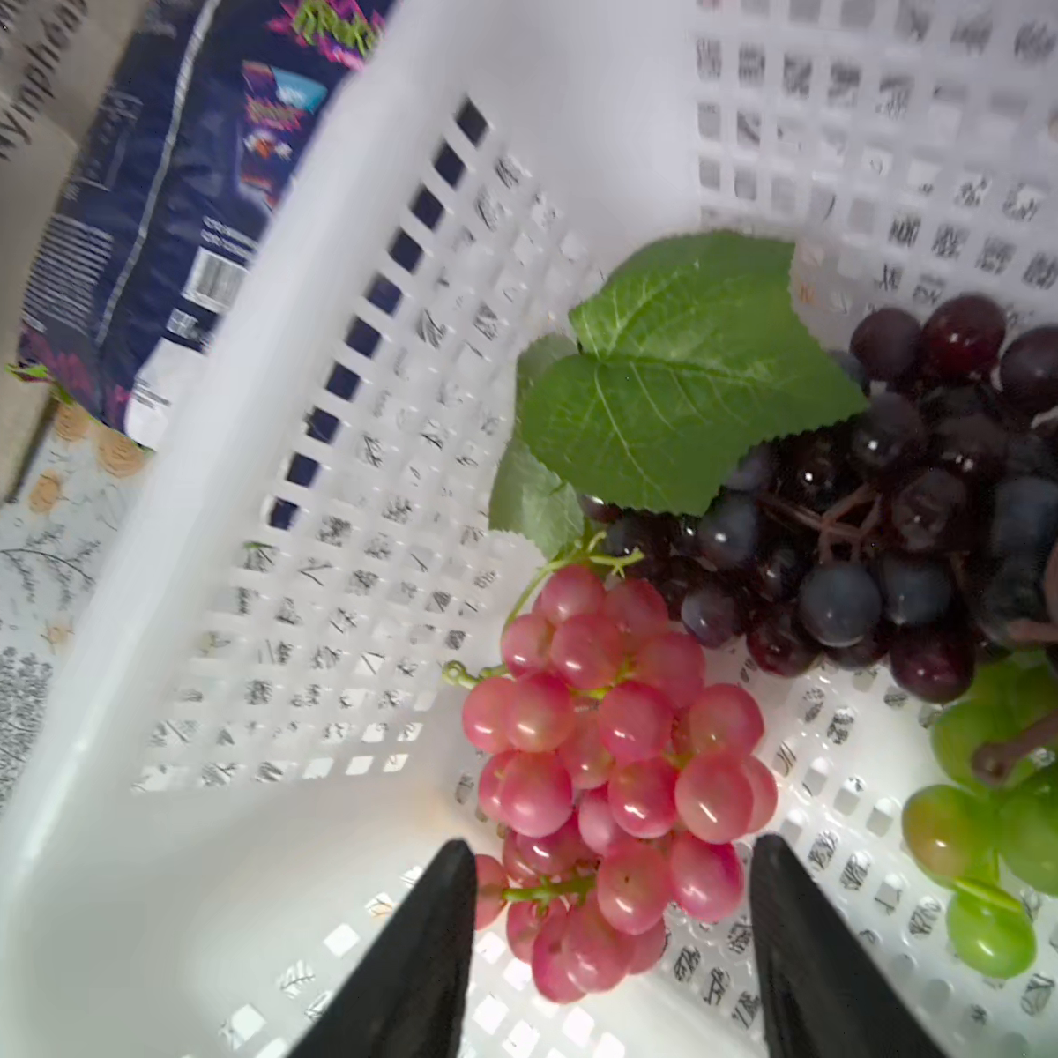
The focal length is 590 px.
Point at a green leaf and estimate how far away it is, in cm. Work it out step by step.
Pixel: (705, 372)
Edge pixels: (542, 462), (791, 304)
Size in the image = sqrt((791 - 542)**2 + (462 - 304)**2) = 295 px
Actual size ~ 6.7 cm
Distance from the camera = focal length * actual size / size in the image = 590 * 6.7 / 295 = 13.4 cm
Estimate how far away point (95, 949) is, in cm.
12.7
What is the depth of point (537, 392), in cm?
15.3
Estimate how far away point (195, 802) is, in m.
0.143
